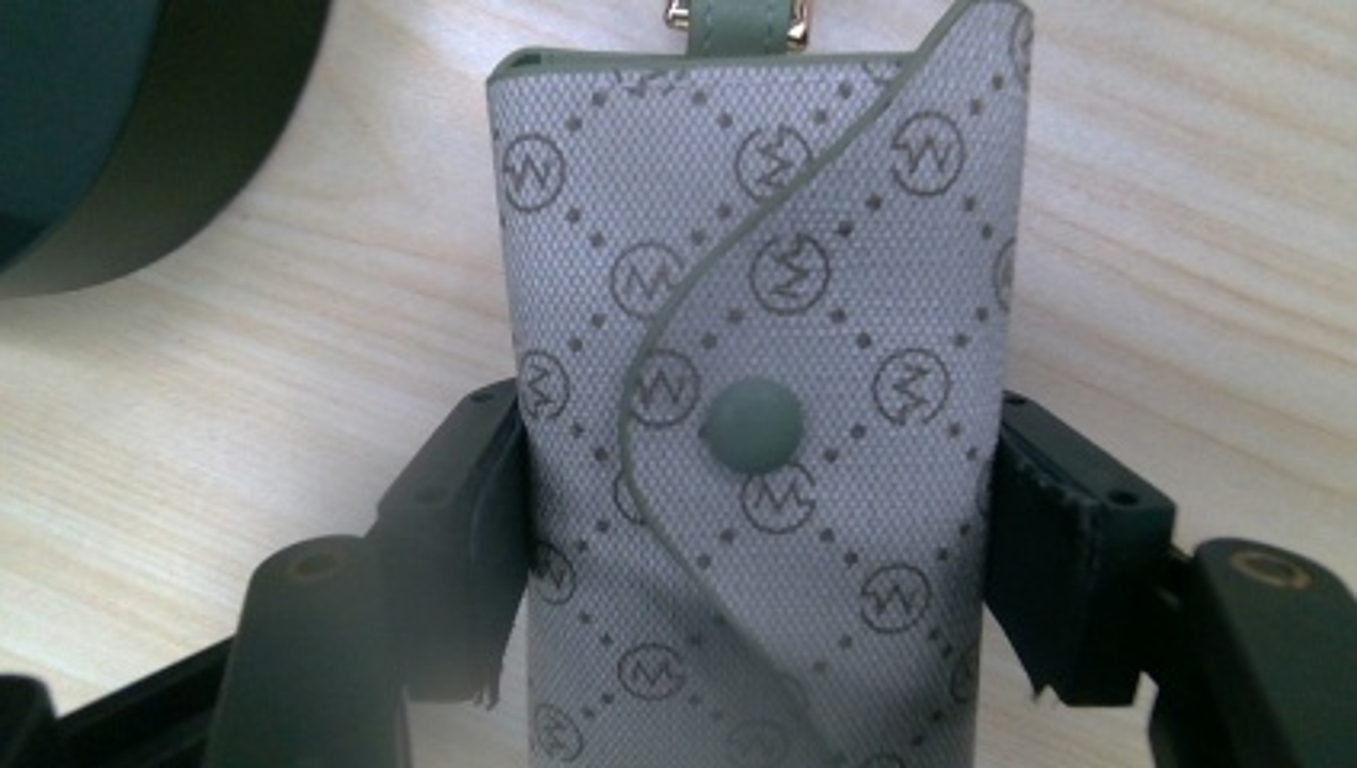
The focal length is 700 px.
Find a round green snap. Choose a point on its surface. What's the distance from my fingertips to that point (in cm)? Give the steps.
Where the fingertips would meet: pixel (731, 437), depth ~ 11.2 cm
Round green snap: pixel (753, 430), depth ~ 7.5 cm
Ahead = object depth - fingertip depth = 7.5 - 11.2 = -3.7 cm
Right of the fingertips ~ -0.1 cm
Down from the fingertips ~ -0.3 cm
Straight-line distance = sqrt(ahead**2 + right**2 + down**2) = sqrt((-3.7)**2 + (-0.1)**2 + (-0.3)**2) = 3.7 cm
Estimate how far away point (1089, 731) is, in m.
0.129
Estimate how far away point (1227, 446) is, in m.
0.114
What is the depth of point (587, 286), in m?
0.075
